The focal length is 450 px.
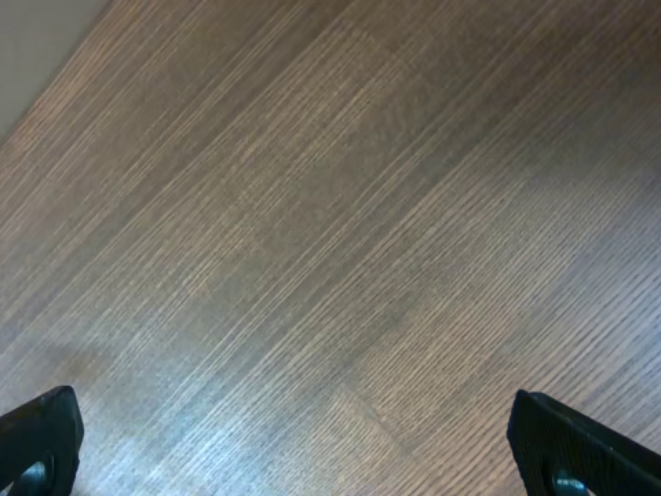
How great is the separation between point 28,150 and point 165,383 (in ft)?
0.621

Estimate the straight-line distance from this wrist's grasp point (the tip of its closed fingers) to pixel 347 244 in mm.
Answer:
184

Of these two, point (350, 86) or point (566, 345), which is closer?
point (566, 345)

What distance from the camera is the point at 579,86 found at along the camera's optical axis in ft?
0.874

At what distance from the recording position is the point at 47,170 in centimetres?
29.7

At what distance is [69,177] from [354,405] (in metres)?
0.242

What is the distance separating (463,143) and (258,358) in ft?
0.591

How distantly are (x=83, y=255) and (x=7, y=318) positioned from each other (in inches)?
2.80

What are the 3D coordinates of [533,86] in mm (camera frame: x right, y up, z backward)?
(120, 96, -269)

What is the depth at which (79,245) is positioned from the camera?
0.957ft

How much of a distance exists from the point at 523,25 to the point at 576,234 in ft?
0.422

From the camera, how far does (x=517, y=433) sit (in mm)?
96

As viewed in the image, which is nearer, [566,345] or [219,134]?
[566,345]

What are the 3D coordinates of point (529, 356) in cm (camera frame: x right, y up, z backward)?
(11.3, -6.2, -26.0)

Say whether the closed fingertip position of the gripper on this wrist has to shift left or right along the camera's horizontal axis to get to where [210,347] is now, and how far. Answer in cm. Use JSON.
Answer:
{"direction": "left", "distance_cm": 7.1}

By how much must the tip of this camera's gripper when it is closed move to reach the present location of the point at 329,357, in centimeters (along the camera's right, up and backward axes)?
(0.5, -3.2, -17.6)

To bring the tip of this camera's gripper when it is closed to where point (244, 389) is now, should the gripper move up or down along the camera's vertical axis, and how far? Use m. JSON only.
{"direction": "down", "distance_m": 0.053}

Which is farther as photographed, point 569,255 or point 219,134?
point 219,134

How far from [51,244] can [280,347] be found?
0.173m

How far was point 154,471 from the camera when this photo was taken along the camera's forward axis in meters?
0.277

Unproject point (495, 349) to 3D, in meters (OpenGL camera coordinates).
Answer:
(0.094, -0.058, -0.262)

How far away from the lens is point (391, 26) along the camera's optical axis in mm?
280

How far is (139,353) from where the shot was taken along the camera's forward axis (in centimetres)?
28.3

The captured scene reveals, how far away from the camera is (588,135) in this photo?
0.264m

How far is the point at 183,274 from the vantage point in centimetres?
28.3
